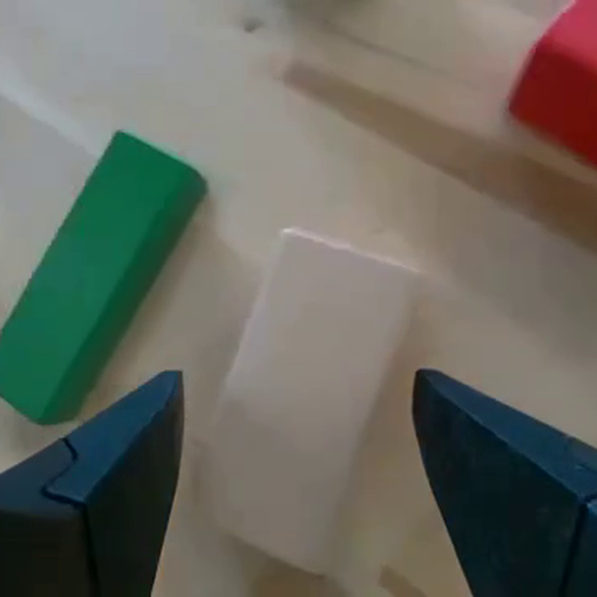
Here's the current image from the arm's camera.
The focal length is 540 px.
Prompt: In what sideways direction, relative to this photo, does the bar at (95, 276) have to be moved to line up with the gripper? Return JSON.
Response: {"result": "right"}

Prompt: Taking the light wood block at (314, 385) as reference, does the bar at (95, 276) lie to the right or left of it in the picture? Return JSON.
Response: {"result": "left"}

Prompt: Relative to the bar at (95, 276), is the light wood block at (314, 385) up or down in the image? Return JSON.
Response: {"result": "down"}

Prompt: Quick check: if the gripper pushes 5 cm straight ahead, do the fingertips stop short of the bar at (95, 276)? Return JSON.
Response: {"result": false}

